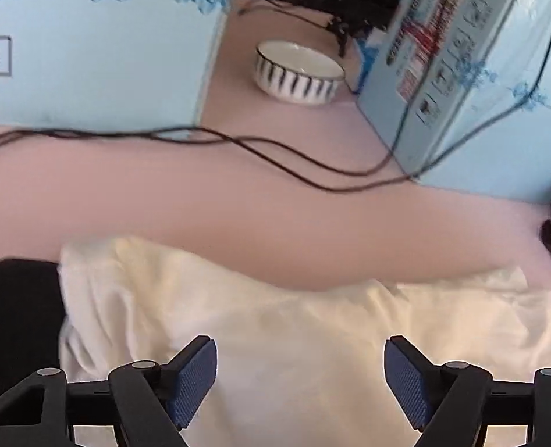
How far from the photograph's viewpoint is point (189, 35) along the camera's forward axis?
1.056 feet

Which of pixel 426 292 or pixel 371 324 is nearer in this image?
pixel 371 324

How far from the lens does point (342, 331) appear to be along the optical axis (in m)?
0.223

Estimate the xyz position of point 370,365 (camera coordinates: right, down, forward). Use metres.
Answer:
(0.051, 0.076, 0.221)

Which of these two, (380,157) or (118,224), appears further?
(380,157)

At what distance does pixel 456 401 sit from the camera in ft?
0.258

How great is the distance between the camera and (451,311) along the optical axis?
10.93 inches

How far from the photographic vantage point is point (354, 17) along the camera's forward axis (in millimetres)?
748

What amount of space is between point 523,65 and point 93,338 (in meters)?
0.431

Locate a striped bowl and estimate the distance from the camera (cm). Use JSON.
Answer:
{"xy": [299, 71], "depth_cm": 46.7}

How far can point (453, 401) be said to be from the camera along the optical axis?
7.9 centimetres

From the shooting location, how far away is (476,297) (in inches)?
11.49

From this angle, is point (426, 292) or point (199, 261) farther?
point (426, 292)

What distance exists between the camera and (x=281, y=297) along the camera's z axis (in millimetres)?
224

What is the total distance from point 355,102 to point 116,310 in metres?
0.486

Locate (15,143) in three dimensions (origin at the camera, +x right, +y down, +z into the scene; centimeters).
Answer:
(-22.8, -7.1, 32.6)

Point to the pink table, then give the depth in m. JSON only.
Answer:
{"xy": [128, 199], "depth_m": 0.317}

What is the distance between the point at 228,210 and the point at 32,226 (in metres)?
0.151

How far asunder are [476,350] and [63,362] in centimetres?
26.9

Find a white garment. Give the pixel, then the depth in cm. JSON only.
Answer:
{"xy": [302, 321], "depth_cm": 21.9}
